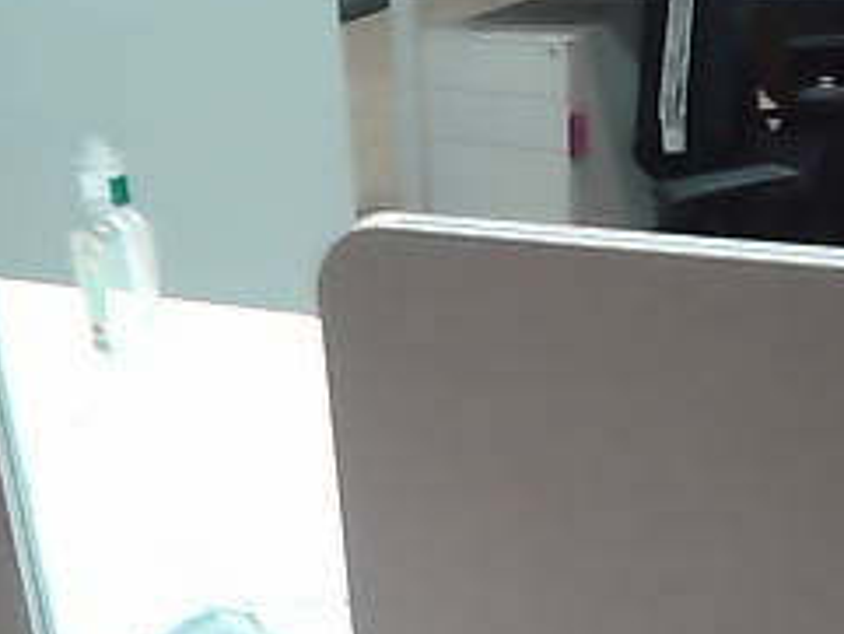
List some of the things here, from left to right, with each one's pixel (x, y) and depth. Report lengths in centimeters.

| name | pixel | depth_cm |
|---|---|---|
| clear pump bottle | [113, 257] | 151.0 |
| white drawer cabinet | [527, 106] | 336.2 |

